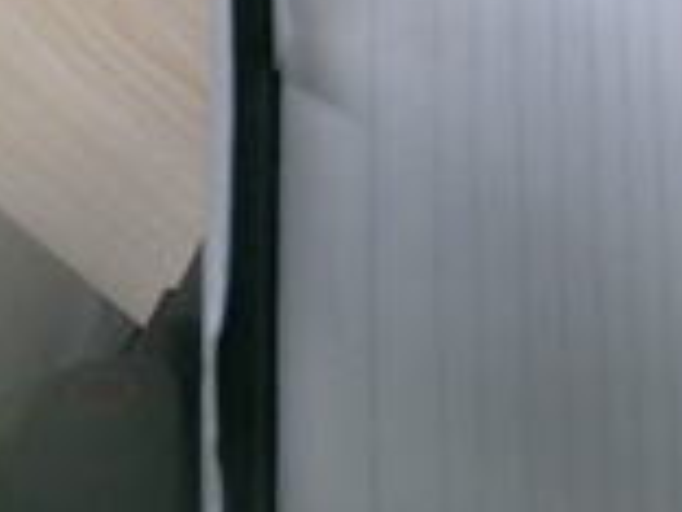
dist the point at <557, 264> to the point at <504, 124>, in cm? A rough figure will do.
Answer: That's roughly 1 centimeter.
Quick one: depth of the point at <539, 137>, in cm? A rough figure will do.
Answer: Depth: 6 centimeters.
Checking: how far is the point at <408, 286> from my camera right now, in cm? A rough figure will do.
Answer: The camera is 7 centimeters from the point at <408, 286>.
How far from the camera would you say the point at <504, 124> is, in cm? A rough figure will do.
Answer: Its depth is about 6 centimeters.
